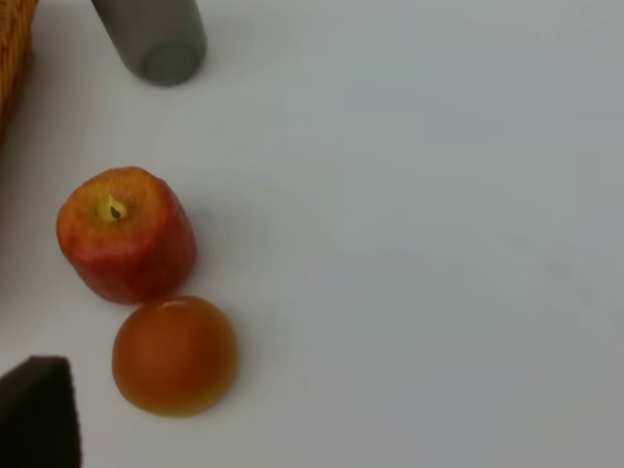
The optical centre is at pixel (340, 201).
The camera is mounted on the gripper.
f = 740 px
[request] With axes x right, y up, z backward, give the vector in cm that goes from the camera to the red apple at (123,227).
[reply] -11.8, -1.4, -40.2
